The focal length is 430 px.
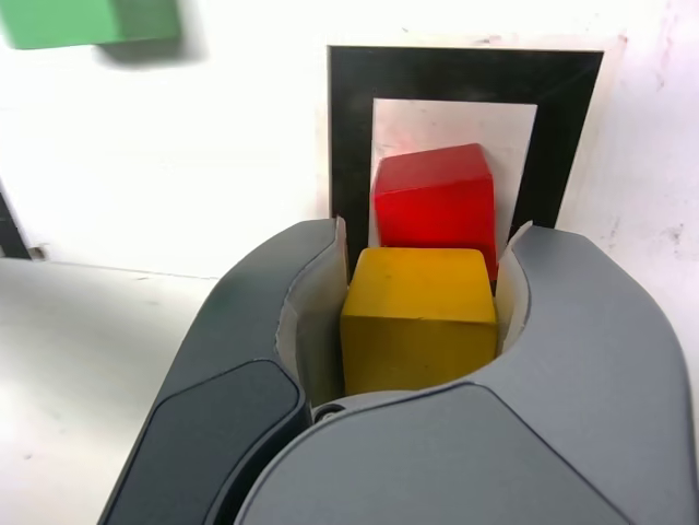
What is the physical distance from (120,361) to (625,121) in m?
0.29

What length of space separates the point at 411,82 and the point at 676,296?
152mm

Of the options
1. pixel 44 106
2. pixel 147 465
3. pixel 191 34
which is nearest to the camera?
pixel 147 465

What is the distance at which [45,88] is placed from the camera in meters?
0.18

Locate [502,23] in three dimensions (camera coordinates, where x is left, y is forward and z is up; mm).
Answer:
(-55, 147, 83)

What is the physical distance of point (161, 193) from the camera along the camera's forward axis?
203mm

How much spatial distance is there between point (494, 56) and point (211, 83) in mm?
110

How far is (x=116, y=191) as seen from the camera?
0.21 m

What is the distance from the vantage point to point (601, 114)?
0.515 ft

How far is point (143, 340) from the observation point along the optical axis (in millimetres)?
257

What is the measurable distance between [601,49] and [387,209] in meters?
0.09

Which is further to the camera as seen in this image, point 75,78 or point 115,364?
point 115,364

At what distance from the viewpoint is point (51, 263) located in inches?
9.28

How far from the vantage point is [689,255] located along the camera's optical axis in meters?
0.18

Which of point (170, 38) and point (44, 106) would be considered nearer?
point (170, 38)

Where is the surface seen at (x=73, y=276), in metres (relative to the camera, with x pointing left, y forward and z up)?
(0.154, 0.239, -0.007)

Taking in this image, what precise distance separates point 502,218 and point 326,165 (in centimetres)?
7.9

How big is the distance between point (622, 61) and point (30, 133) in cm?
24.9

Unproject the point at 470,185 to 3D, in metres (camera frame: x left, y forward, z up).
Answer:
(-0.040, 0.137, 0.025)

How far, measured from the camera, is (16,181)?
211mm

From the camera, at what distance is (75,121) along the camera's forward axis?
0.624 feet

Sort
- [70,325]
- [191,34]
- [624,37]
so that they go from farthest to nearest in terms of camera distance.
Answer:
1. [70,325]
2. [191,34]
3. [624,37]

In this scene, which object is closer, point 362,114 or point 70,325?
point 362,114
